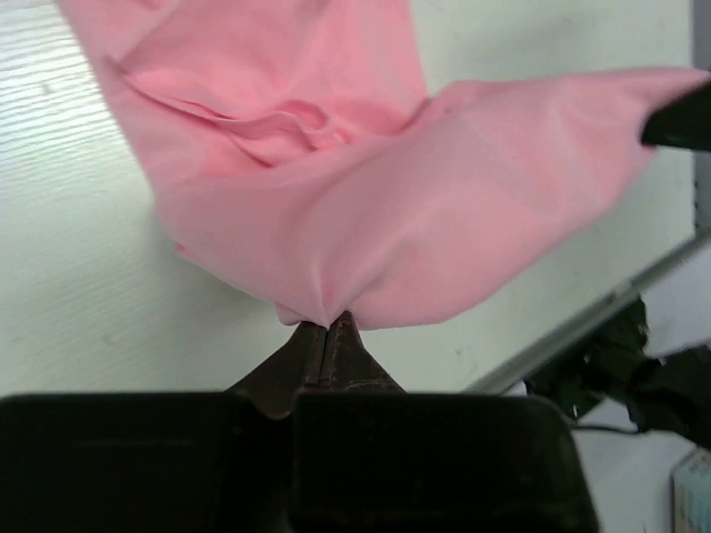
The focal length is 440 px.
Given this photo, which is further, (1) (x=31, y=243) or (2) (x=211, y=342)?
(2) (x=211, y=342)

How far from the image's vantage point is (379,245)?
5.93 inches

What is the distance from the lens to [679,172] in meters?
0.539

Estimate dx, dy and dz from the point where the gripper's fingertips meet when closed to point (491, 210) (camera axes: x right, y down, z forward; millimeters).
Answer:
(64, -41, 28)

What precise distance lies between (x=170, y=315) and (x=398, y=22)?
0.271m

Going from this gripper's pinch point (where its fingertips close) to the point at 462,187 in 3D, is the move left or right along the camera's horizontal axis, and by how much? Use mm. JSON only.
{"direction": "right", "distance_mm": 52}

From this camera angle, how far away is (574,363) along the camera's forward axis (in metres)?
0.502

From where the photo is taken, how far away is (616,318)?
20.48 inches

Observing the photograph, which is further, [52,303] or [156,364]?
[156,364]

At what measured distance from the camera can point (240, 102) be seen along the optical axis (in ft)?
0.912

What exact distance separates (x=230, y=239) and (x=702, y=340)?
2.370ft

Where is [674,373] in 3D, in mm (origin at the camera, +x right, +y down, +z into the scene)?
(308, 97, 406)

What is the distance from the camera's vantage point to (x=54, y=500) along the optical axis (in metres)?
0.030

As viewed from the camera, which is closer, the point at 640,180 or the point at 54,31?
the point at 54,31

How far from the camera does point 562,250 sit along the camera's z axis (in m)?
0.466

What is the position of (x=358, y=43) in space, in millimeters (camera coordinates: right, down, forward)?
(8, -163, 311)

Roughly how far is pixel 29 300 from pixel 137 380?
0.272 ft

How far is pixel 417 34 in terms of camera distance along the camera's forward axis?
1.103 feet

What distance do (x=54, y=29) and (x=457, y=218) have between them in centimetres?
24.2

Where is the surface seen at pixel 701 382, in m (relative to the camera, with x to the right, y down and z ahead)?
(0.317, 0.100, 0.386)

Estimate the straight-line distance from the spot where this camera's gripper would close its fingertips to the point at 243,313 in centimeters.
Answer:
18.5

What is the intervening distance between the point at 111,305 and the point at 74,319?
0.87 inches

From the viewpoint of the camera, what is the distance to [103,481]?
3.1cm

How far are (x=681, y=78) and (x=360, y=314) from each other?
16.9 cm

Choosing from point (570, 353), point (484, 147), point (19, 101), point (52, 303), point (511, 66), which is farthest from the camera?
point (570, 353)

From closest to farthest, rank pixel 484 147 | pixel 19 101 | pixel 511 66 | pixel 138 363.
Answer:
1. pixel 484 147
2. pixel 19 101
3. pixel 138 363
4. pixel 511 66

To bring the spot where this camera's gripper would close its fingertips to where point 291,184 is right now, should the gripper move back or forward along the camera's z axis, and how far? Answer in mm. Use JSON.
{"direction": "forward", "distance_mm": 110}
